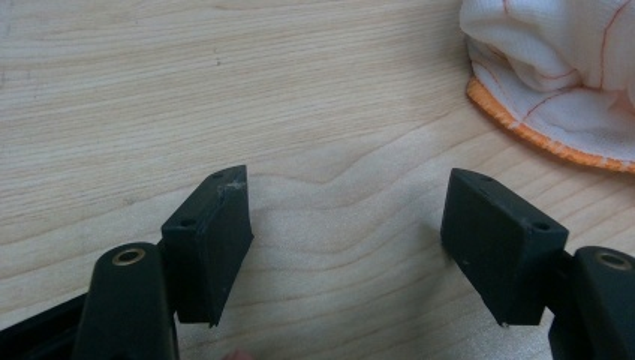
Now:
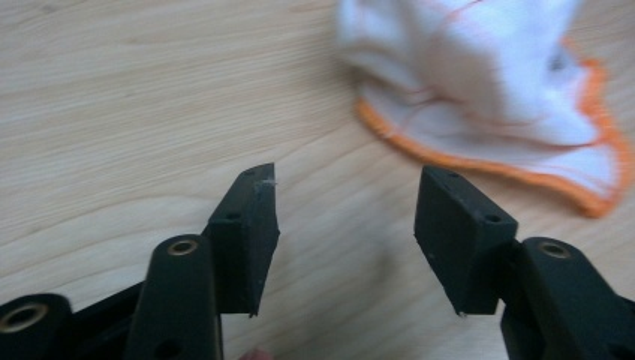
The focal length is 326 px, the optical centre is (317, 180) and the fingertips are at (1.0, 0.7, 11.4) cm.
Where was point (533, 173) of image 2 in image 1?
out of view
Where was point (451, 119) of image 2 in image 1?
[591, 111]
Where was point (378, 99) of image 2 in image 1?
[495, 84]
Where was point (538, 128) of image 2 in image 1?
out of view
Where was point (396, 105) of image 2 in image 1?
[522, 91]
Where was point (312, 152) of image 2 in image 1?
[422, 138]
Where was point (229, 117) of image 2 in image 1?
[328, 94]
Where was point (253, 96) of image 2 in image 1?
[353, 72]
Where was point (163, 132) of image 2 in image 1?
[257, 106]
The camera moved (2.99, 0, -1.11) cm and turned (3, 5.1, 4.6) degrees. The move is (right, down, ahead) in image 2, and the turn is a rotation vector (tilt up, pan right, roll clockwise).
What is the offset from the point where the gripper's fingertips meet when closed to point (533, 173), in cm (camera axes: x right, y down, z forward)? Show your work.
Match in image 1: out of view, so can't triangulate
Depth ≈ 12.8 cm
Right of the camera = (x − centre x) × depth / focal length = (533 − 317) × 12.8 / 326 = 8.5 cm
Down from the camera = (y − centre y) × depth / focal length = (173 − 180) × 12.8 / 326 = -0.3 cm
From the fingertips = (right, down, depth) − fingertips = (8.5, -0.3, 12.8) − (1.0, 0.7, 11.4) = (7.5, -1.0, 1.4) cm
Between the fingers? no
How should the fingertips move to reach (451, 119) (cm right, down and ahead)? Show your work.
Match in image 1: (591, 111)
Lens distortion: small
With the camera's turn undone = (591, 111) rotated by (-3, -5.1, -4.6) degrees = (537, 114)
Parallax in x = 537 − 451 = 86 px
Pixels from centre = 537 − 317 = 220 px
Depth = (focal length × move right − pixels from centre × move ahead) / parallax = (326 × 2.99 − 220 × (-1.11)) / 86 = (974.74 − (-244.2)) / 86 = 1218.94 / 86 = 14.2 cm
Right of the camera = (x − centre x) × depth / focal length = (451 − 317) × 14.2 / 326 = 5.8 cm
Down from the camera = (y − centre y) × depth / focal length = (119 − 180) × 14.2 / 326 = -2.7 cm
From the fingertips = (right, down, depth) − fingertips = (5.8, -2.7, 14.2) − (1.0, 0.7, 11.4) = (4.8, -3.4, 2.8) cm
Between the fingers? no
